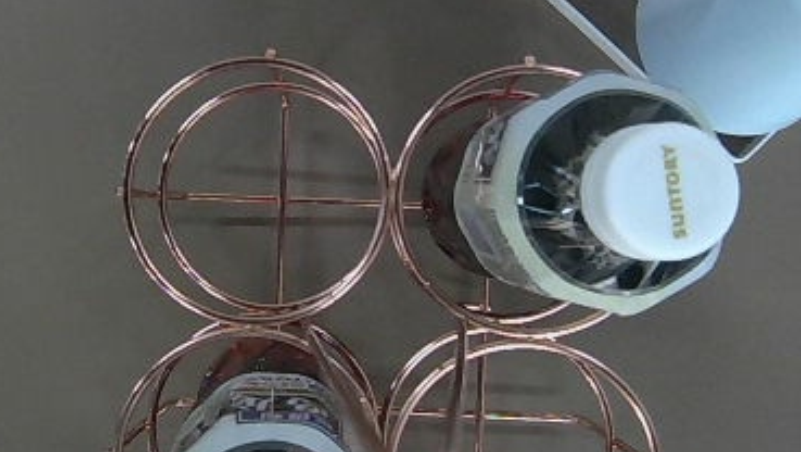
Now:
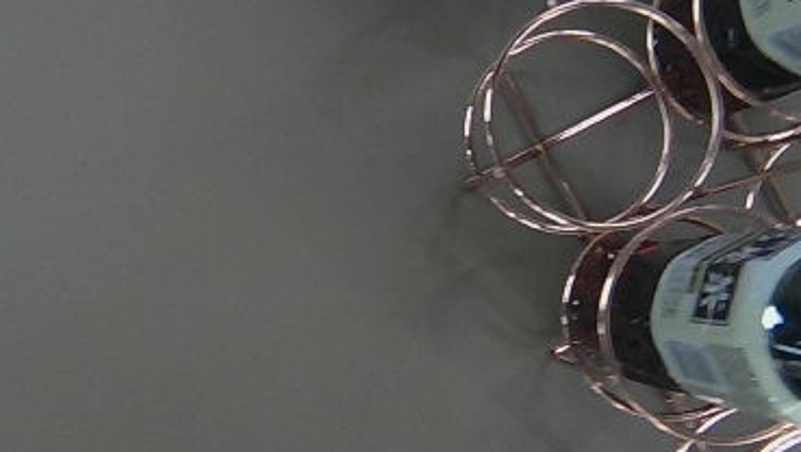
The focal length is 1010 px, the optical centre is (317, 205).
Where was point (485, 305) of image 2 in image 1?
out of view
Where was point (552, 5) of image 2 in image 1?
hidden
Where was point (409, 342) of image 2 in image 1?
out of view
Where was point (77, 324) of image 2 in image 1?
out of view
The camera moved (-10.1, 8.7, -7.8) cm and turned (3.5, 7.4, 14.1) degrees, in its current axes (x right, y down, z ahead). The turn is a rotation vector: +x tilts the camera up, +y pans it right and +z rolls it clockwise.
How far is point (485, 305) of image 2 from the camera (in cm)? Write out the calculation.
In image 1: out of view, so can't triangulate
Estimated depth: about 51.5 cm
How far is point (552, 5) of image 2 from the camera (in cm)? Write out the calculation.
In image 1: hidden, so can't triangulate
Estimated depth: about 52.5 cm
